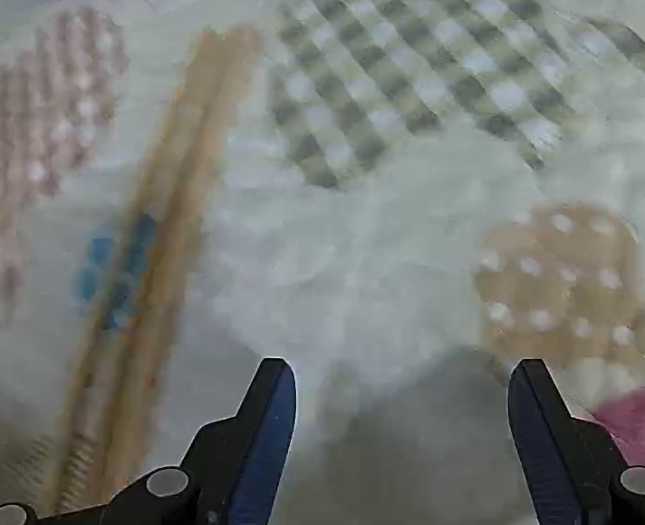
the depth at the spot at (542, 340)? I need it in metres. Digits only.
0.127
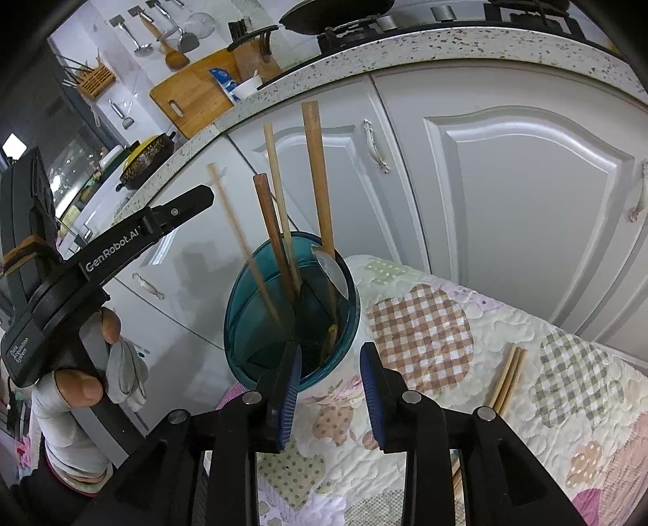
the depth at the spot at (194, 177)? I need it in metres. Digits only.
0.519
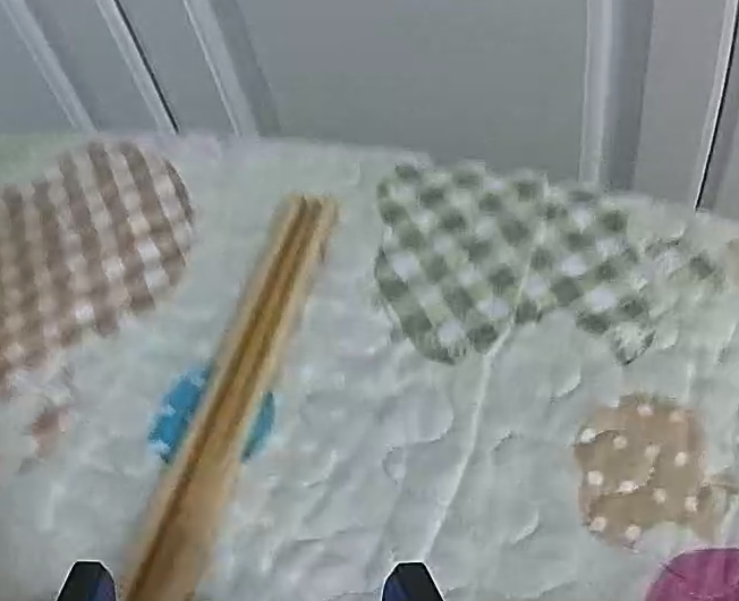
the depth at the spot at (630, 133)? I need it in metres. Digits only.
0.486
